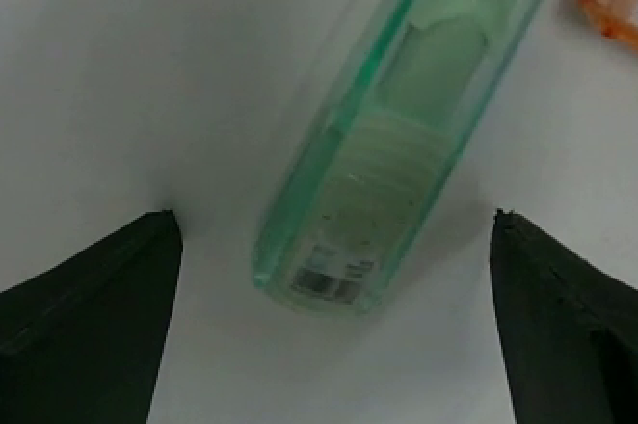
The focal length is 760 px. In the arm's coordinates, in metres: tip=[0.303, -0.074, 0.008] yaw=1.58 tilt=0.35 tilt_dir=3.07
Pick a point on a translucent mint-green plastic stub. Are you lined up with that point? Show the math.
Translucent mint-green plastic stub: at (390, 130)
Where the gripper would land: (327, 229)
Offset right in the picture ≈ 0.011 m
Offset up in the picture ≈ 0.026 m
Picture right, in the arm's axes = (cos(yaw), sin(yaw)) = (cos(1.58), sin(1.58)) = (-0.009, 1.000)
Picture up, in the arm's axes = (-sin(yaw), cos(yaw)) = (-1.000, -0.009)
Move = offset right × picture right + offset up × picture up = 0.011 × (-0.009, 1.000) + 0.026 × (-1.000, -0.009) = (-0.026, 0.011) m
New position = tip + move = (0.303, -0.074) + (-0.026, 0.011) = (0.277, -0.063) m
Distance to move = √((-0.026)² + 0.011²) = 0.028 m
Lined up (within 0.02 m)? 0.028 ≥ 0.02, so no
